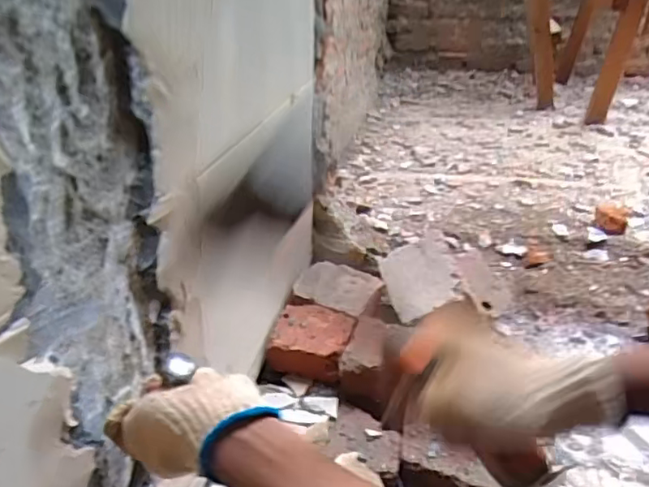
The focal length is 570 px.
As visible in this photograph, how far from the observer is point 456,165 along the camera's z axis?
1.551 meters

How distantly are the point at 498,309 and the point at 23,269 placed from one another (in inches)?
29.85

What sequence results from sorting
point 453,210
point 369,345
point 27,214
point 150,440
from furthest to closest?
1. point 453,210
2. point 369,345
3. point 150,440
4. point 27,214

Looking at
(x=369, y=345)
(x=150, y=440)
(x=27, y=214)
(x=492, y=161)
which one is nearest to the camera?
(x=27, y=214)

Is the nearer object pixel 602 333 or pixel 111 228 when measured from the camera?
pixel 111 228

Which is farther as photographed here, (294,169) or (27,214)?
(294,169)

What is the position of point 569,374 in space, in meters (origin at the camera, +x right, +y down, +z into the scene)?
(0.141, 0.076, 0.335)

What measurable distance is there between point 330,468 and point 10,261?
0.705 ft

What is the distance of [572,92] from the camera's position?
2.354 metres

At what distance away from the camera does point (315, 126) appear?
938 millimetres

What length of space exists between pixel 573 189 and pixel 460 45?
4.903ft

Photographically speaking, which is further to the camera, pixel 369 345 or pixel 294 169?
pixel 294 169

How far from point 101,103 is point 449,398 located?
29.2cm

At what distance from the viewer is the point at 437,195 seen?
1368mm

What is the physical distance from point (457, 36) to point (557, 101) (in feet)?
2.158

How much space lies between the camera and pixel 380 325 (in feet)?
2.585

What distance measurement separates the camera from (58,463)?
349 millimetres

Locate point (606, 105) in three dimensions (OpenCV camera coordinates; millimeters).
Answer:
(922, -451, 1928)

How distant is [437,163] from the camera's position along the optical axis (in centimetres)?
156.9

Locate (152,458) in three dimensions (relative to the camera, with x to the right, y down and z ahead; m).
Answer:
(-0.116, 0.144, 0.371)

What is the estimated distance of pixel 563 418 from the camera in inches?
12.95

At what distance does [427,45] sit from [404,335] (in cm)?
214.4

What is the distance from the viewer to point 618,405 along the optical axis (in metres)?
0.328
